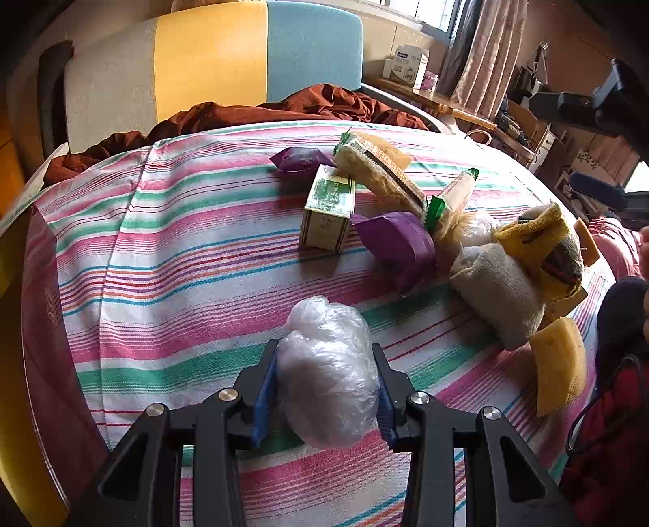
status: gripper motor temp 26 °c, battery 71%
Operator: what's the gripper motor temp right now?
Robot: 26 °c
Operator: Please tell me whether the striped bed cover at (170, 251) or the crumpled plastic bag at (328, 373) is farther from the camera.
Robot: The striped bed cover.
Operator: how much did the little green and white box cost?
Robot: i can't tell the price of that box from a photo.
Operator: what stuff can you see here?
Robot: a clear crumpled plastic bag, a small box, purple wrappers, knit items, a yellow block and some packets
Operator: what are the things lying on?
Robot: they're on a striped cloth with pink, green and white bands.
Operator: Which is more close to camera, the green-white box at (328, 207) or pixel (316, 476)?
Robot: Pixel (316, 476).
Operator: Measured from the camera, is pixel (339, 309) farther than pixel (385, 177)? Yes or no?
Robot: No.
